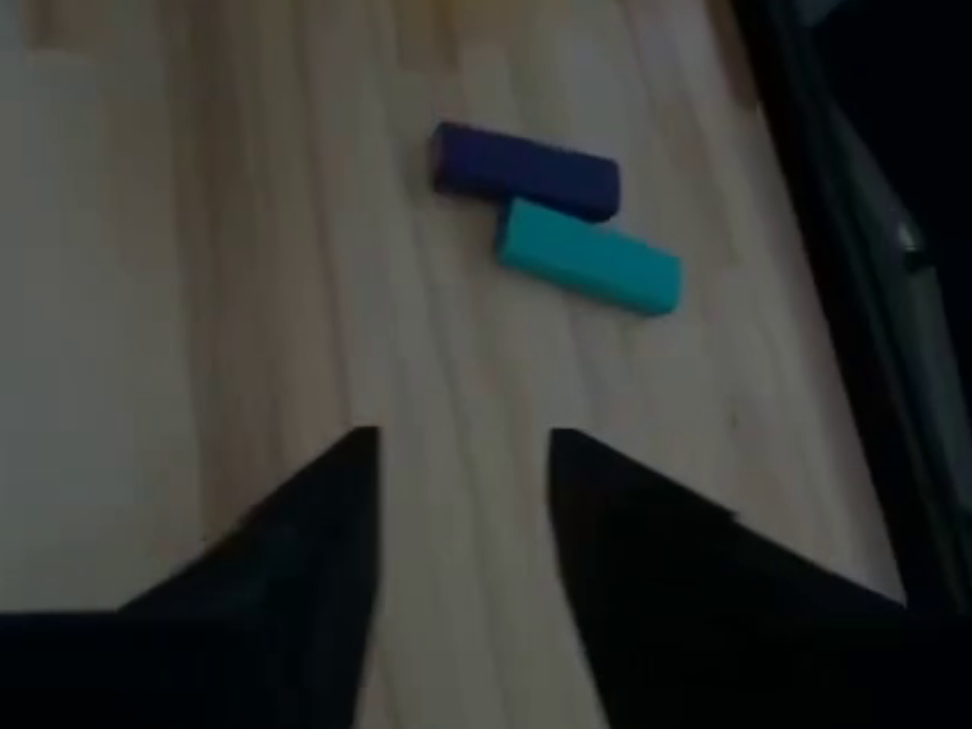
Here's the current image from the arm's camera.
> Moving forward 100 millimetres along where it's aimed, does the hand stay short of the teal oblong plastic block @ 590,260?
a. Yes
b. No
a
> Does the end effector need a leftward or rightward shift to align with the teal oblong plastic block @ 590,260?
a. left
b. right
b
